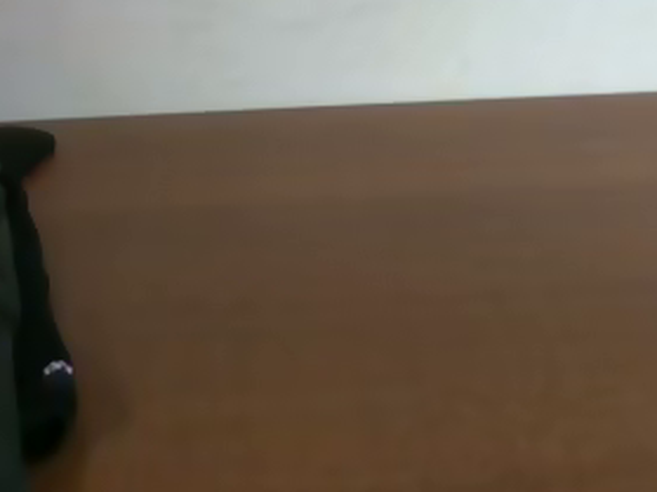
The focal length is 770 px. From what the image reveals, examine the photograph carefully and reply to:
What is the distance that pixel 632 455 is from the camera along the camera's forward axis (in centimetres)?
31.6

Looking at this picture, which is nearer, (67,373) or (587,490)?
(587,490)

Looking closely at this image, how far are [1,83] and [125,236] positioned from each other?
229 millimetres

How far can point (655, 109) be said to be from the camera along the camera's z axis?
599mm

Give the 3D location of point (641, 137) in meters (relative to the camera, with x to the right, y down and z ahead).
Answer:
(0.229, -0.080, 0.556)

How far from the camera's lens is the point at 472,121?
0.586 metres

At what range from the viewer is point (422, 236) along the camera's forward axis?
45.4 centimetres

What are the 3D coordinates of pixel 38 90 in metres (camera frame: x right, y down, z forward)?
(-0.232, -0.124, 0.601)

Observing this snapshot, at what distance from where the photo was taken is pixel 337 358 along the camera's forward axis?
36.7cm

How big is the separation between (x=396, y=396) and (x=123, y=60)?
376 mm

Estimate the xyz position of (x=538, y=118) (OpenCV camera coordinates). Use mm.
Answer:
(162, -99, 587)

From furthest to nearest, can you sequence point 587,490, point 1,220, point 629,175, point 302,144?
point 302,144 > point 629,175 > point 1,220 > point 587,490

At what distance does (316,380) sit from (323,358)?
0.015 metres

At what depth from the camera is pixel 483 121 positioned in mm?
585

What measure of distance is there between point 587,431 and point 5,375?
244 mm

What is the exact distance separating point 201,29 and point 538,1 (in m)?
0.261

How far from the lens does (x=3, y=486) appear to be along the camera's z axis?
0.922ft

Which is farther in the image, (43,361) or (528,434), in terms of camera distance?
(43,361)

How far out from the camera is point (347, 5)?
577mm

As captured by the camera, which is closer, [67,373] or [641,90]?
[67,373]

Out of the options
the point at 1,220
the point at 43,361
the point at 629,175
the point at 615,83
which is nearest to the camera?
the point at 43,361

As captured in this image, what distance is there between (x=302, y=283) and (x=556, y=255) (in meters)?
0.145

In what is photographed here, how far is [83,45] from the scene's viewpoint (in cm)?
58.3
